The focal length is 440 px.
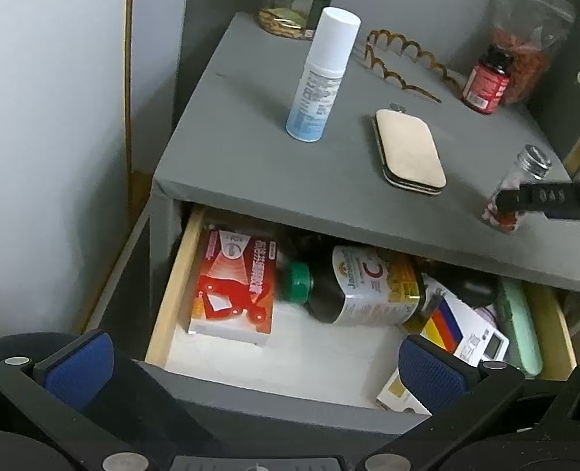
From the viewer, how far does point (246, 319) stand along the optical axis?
0.404m

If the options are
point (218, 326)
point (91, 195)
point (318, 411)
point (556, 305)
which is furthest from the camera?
point (91, 195)

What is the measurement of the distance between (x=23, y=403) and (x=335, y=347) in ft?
1.253

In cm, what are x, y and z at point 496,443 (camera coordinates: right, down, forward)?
(3.6, 3.5, 6.4)

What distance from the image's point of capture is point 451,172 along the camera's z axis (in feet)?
1.475

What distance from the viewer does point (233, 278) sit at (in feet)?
1.384

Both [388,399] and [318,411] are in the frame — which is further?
[388,399]

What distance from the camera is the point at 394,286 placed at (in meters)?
0.438

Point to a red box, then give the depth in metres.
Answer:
[233, 292], 0.414 metres

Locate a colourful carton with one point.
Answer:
(454,324)

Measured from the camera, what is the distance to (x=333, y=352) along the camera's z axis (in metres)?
0.429

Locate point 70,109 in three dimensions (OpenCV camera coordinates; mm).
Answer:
(-234, -137, 424)

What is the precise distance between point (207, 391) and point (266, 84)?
13.30 inches

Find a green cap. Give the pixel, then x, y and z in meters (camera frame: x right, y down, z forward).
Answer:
(300, 283), at (0.010, 0.046, 0.429)

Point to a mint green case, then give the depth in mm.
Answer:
(521, 327), 472 mm

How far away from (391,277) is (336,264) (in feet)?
0.205

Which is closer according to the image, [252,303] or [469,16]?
[252,303]

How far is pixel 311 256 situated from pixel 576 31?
51.7 centimetres

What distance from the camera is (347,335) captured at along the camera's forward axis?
1.456ft

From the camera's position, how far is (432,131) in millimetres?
498

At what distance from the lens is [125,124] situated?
1.988ft
